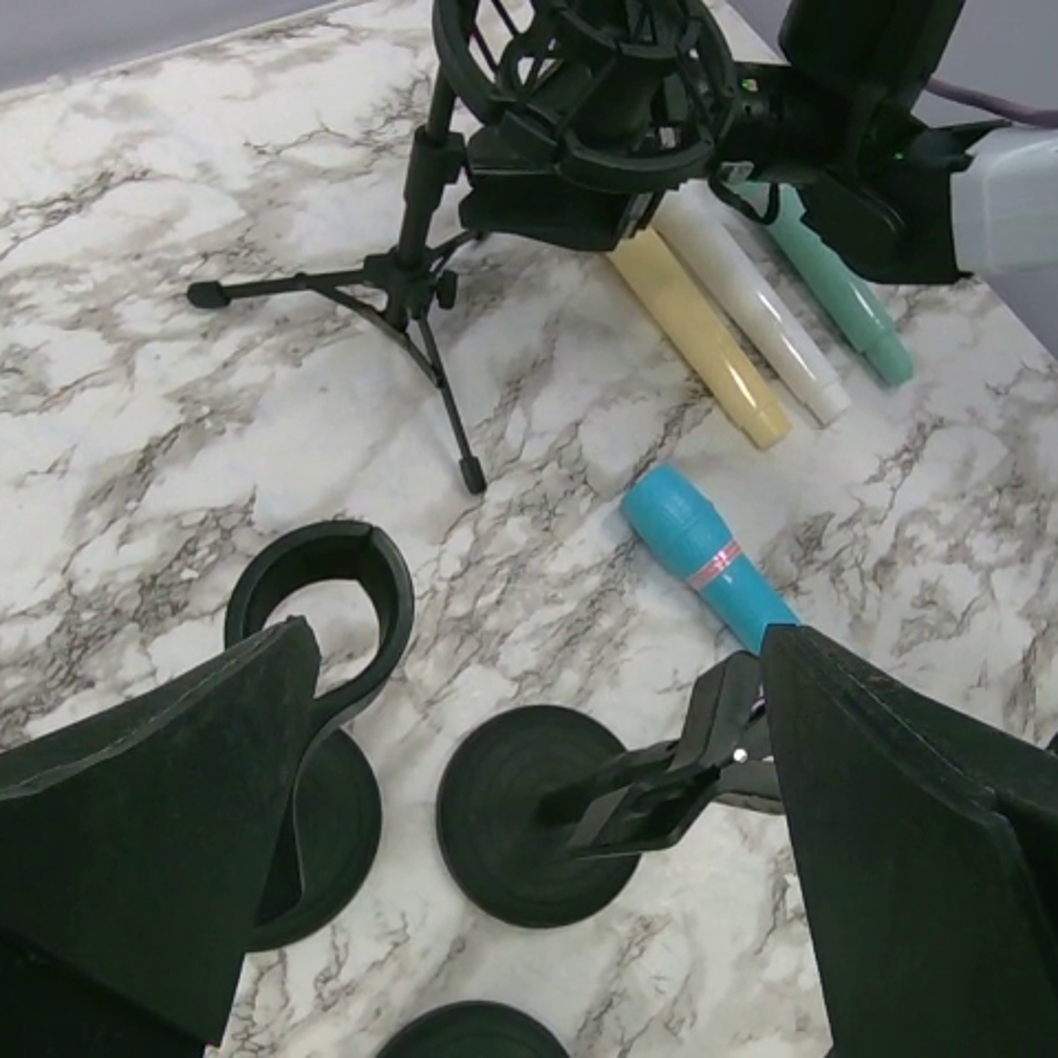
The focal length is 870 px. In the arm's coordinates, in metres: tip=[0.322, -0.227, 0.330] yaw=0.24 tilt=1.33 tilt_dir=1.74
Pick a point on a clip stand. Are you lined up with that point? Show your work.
Clip stand: at (554, 814)
Going straight down, the gripper lands at: (376, 842)
Offset right in the picture ≈ 0.083 m
Offset up in the picture ≈ 0.015 m
Picture right, in the arm's axes = (cos(yaw), sin(yaw)) = (cos(0.24), sin(0.24)) = (0.971, 0.238)
Picture up, in the arm's axes = (-sin(yaw), cos(yaw)) = (-0.238, 0.971)
Move = offset right × picture right + offset up × picture up = 0.083 × (0.971, 0.238) + 0.015 × (-0.238, 0.971) = (0.077, 0.034) m
Goal = tip + move = (0.322, -0.227) + (0.077, 0.034) = (0.399, -0.193) m
Length of the move = √(0.077² + 0.034²) = 0.084 m
Lined up (within 0.02 m)? 0.084 ≥ 0.02, so no
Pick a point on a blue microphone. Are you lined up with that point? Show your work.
Blue microphone: at (675, 519)
Going straight down, the gripper lands at: (376, 842)
Offset right in the picture ≈ 0.144 m
Offset up in the picture ≈ 0.175 m
Picture right, in the arm's axes = (cos(yaw), sin(yaw)) = (cos(0.24), sin(0.24)) = (0.971, 0.238)
Picture up, in the arm's axes = (-sin(yaw), cos(yaw)) = (-0.238, 0.971)
Move = offset right × picture right + offset up × picture up = 0.144 × (0.971, 0.238) + 0.175 × (-0.238, 0.971) = (0.098, 0.204) m
Goal = tip + move = (0.322, -0.227) + (0.098, 0.204) = (0.420, -0.023) m
Length of the move = √(0.098² + 0.204²) = 0.226 m
Lined up (within 0.02 m)? 0.226 ≥ 0.02, so no
